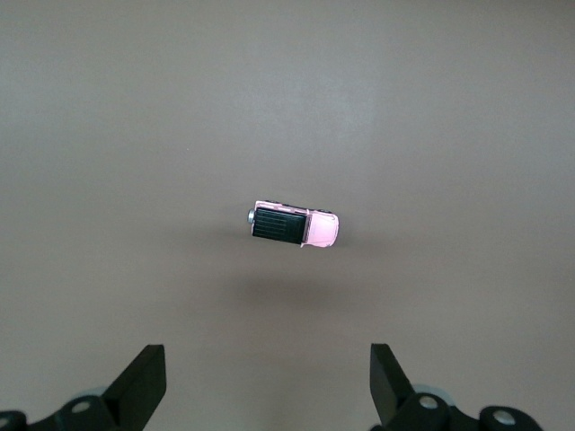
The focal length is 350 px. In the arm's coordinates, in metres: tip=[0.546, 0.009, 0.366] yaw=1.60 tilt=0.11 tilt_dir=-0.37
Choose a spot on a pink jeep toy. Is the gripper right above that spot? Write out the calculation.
Pink jeep toy: pixel (280, 222)
Going straight down, the gripper lands at: (292, 222)
Gap right in the picture: about -0.015 m
Gap up in the picture: about 0.001 m
Picture right, in the arm's axes = (cos(yaw), sin(yaw)) = (cos(1.60), sin(1.60)) = (-0.029, 1.000)
Picture up, in the arm's axes = (-sin(yaw), cos(yaw)) = (-1.000, -0.029)
Move = gap right * picture right + gap up * picture up = -0.015 * (-0.029, 1.000) + 0.001 * (-1.000, -0.029) = (-0.001, -0.015) m
New position = tip + move = (0.546, 0.009) + (-0.001, -0.015) = (0.545, -0.006) m
Length of the move = sqrt((-0.001)^2 + (-0.015)^2) = 0.015 m
Lined up (within 0.02 m)? 0.015 < 0.02, so yes
